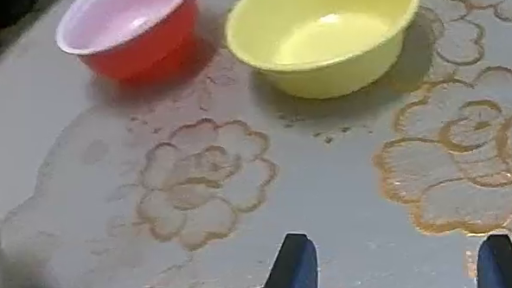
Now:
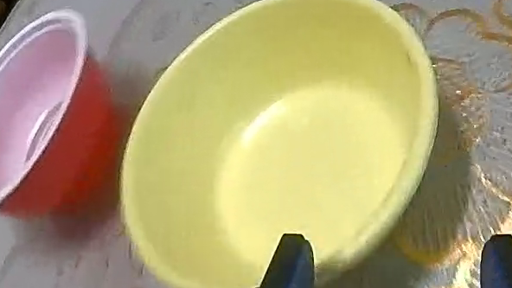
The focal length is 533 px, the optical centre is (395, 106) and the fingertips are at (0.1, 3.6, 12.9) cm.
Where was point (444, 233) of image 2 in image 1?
[416, 77]
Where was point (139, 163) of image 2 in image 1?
[231, 35]
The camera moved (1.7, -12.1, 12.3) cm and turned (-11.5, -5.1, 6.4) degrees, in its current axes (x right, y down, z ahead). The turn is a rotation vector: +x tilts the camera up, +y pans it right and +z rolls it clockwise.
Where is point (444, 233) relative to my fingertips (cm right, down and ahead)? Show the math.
Match in image 1: (416, 77)
Lens distortion: small
Corrected for the turn = (416, 77) rotated by (11.5, 5.1, -6.4) degrees = (456, -38)
Disparity in y = -38 - 233 = -271 px
Pixels from centre = -38 - 106 = -144 px
Depth = (focal length × move down - pixels from centre × move ahead) / disparity = (533 × (-12.1) - (-144) × 12.3) / (-271) = (-6449.3 - (-1771.2)) / (-271) = -4678.1 / (-271) = 17.3 cm
Right of the camera = (x - centre x) × depth / focal length = (444 - 395) × 17.3 / 533 = 1.6 cm
Down from the camera = (y - centre y) × depth / focal length = (233 - 106) × 17.3 / 533 = 4.1 cm
From the fingertips = (right, down, depth) - fingertips = (1.6, 4.1, 17.3) - (0.1, 3.6, 12.9) = (1.5, 0.5, 4.4) cm
Would closing now pinch that exact spot? no
